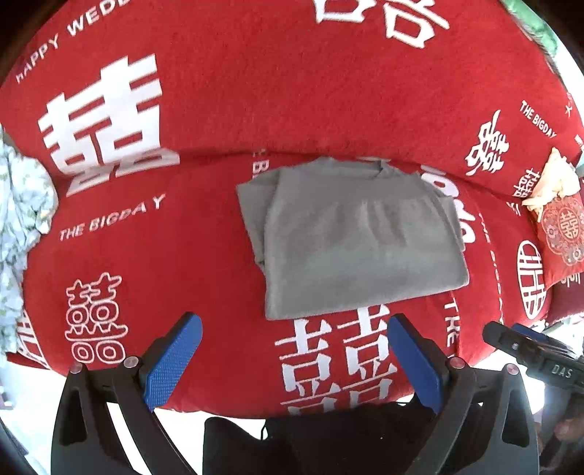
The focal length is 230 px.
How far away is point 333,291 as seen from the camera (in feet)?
1.121

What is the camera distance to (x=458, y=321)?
14.04 inches

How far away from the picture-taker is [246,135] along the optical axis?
367 millimetres

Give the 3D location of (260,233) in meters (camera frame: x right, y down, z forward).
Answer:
(-0.053, -0.024, 0.366)

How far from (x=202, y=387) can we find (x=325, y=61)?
0.557 metres

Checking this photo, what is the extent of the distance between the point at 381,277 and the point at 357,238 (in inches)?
3.15

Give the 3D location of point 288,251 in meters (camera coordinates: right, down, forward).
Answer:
(-0.007, 0.005, 0.357)

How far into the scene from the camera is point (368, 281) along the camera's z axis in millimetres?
350

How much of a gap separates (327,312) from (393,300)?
117 millimetres

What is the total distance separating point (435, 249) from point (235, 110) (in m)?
0.456

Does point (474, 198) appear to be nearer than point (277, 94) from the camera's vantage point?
No

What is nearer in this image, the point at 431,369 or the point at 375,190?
the point at 431,369

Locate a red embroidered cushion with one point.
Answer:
(562, 227)

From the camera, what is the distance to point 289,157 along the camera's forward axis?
0.451m

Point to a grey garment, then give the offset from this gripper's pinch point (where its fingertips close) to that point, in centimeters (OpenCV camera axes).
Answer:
(358,238), offset (11.4, -5.1, 25.1)

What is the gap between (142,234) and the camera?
13.93 inches

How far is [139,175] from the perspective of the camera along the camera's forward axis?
39.7 centimetres

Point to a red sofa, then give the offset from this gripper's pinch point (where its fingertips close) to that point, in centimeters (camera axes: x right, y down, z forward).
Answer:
(218, 120), offset (-12.7, -25.2, 19.7)

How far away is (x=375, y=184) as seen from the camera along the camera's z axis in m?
0.436

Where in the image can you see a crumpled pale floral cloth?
[21,234]

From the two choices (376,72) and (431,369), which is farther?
(376,72)

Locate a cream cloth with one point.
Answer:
(548, 179)
